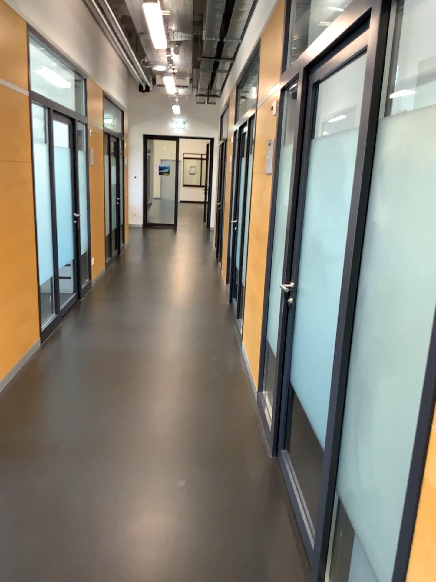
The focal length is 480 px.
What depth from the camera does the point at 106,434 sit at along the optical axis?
287 centimetres

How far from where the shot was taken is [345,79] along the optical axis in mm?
3279

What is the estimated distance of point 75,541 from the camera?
205 centimetres

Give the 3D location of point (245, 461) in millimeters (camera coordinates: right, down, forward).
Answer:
(156, 978, 2666)

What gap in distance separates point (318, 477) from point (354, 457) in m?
0.74

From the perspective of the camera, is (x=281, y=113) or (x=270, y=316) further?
(x=270, y=316)

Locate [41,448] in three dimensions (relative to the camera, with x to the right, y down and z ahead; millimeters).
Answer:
(-985, 911, 2691)

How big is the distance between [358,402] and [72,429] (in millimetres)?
1971

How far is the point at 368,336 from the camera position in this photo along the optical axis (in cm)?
147

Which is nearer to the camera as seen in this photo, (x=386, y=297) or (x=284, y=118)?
(x=386, y=297)

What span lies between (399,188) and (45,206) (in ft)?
12.0

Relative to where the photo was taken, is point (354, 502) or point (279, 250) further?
point (279, 250)

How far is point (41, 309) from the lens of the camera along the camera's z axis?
4.43 meters

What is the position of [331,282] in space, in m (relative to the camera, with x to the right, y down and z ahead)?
(0.45, -0.01, 1.88)

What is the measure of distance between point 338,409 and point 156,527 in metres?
1.07

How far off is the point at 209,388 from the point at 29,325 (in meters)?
1.46

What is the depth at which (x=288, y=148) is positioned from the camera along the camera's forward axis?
2430 millimetres

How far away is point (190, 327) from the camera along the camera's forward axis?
4.93 m

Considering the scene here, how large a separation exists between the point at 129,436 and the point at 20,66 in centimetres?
261

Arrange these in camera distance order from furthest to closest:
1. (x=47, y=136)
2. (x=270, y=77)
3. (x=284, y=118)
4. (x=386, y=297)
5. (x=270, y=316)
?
1. (x=47, y=136)
2. (x=270, y=77)
3. (x=270, y=316)
4. (x=284, y=118)
5. (x=386, y=297)

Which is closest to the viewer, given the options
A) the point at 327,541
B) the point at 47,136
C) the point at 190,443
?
the point at 327,541

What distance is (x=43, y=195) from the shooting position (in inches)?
167

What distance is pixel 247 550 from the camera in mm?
2049
